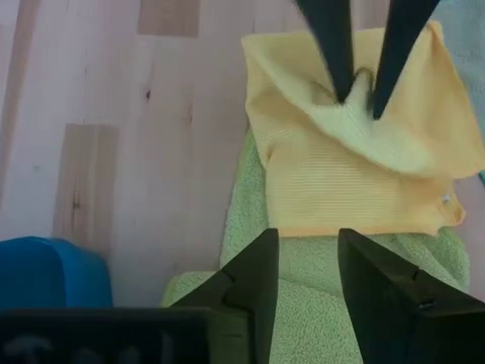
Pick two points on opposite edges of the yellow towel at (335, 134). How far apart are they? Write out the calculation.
Actual span ≈ 15.4 cm
Edge pixels: (256, 140), (476, 125)
Span in the image = √((476 − 256)² + (140 − 125)²) = 221 px
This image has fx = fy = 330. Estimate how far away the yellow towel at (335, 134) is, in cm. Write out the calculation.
Depth = focal length × actual span ÷ span in the image = 330 × 15.4 ÷ 221 = 23.0 cm
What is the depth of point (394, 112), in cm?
20.7
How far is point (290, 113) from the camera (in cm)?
22.7
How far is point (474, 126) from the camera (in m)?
0.23
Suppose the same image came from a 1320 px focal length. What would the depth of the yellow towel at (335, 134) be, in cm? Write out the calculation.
Depth = focal length × actual span ÷ span in the image = 1320 × 15.4 ÷ 221 = 92.0 cm
